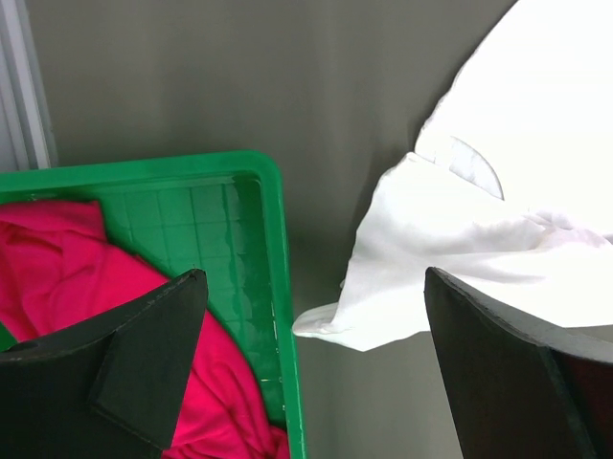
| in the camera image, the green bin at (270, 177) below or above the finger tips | above |
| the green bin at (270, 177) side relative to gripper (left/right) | left |
